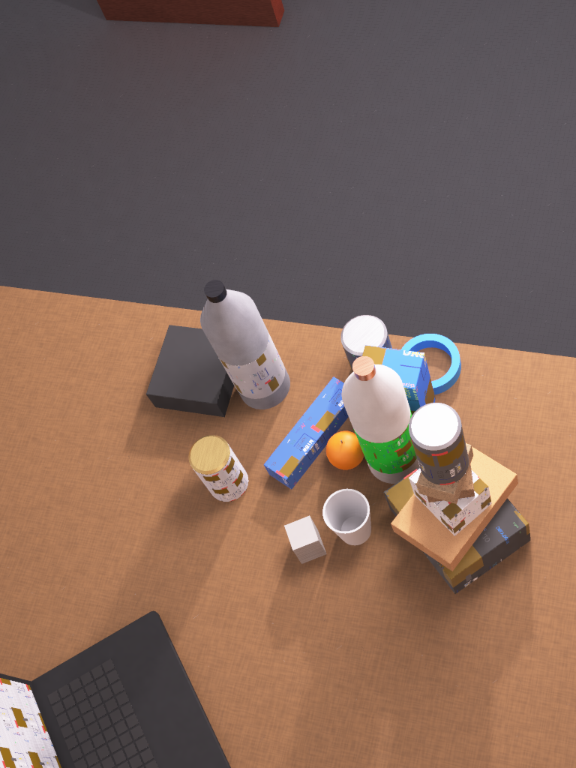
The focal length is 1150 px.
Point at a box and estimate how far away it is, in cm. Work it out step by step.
Location: (308, 436)
Edge pixels: (298, 422), (326, 444)
Size in pixels = √((326 - 298)² + (444 - 422)²) = 36 px
Physical size ≈ 5.8 cm
Depth = focal length · physical size / size in pixels = 1150 · 5.8 / 36 = 185.3 cm
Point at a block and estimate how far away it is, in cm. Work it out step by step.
Location: (305, 539)
Edge pixels: (291, 545), (319, 534)
Size in pixels = √((319 - 291)² + (545 - 534)²) = 30 px
Physical size ≈ 4.5 cm
Depth = focal length · physical size / size in pixels = 1150 · 4.5 / 30 = 172.5 cm
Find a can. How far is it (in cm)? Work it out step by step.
Location: (439, 443)
Edge pixels: (414, 451), (463, 436)
Size in pixels = √((463 - 414)² + (451 - 436)²) = 51 px
Physical size ≈ 6.4 cm
Depth = focal length · physical size / size in pixels = 1150 · 6.4 / 51 = 144.3 cm
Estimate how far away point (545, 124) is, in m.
3.15
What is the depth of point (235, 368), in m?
1.79
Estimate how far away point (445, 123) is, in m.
3.23
